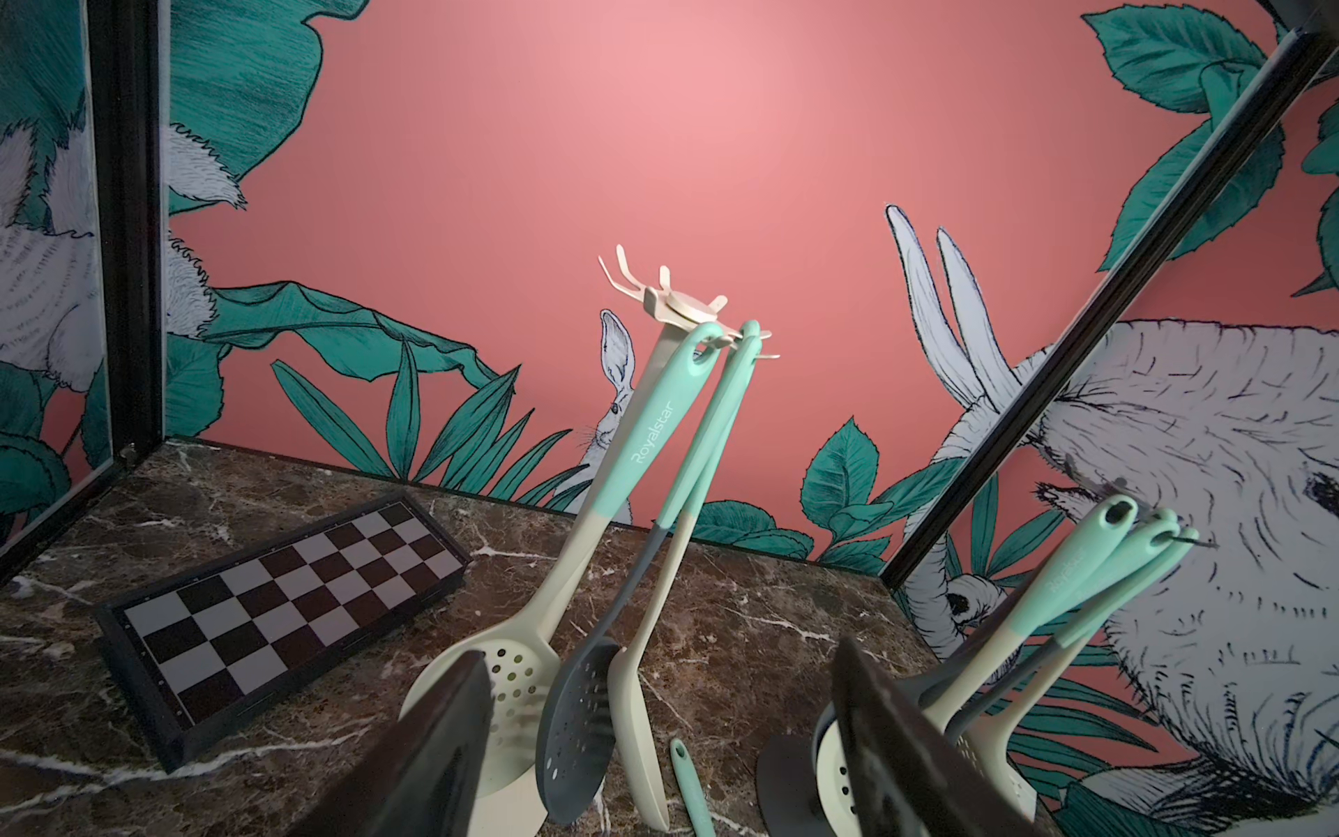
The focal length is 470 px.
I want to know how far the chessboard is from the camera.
Roughly 35.5 centimeters.
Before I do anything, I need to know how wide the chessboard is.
Roughly 12.7 centimeters.
